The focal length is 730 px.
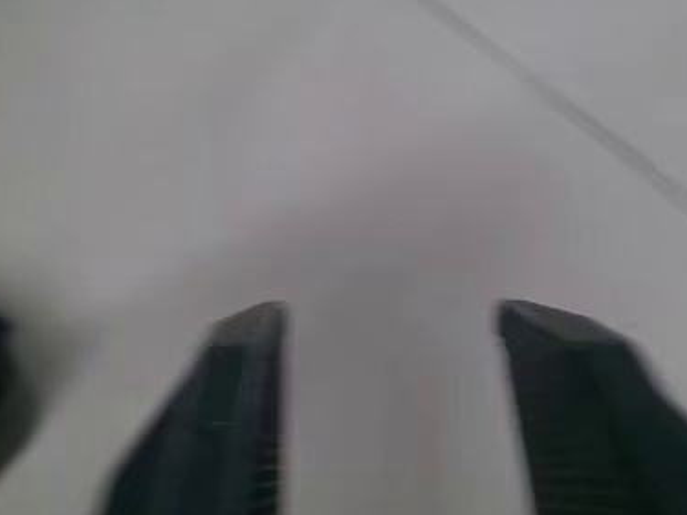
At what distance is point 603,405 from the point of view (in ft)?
0.23

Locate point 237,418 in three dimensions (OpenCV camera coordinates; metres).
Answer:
(-0.010, 0.016, 0.069)

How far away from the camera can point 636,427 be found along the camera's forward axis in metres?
0.07

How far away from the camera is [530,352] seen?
0.09 meters

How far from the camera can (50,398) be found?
0.569ft

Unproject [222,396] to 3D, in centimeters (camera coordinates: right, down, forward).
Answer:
(-1.2, 1.4, 7.2)

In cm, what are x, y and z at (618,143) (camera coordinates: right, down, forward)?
(9.8, -4.0, 26.8)

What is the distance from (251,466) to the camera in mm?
65

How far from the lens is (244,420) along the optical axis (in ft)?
0.23

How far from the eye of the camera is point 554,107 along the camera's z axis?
0.27 metres

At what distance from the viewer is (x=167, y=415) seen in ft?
0.23

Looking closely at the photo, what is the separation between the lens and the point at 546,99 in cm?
27.7
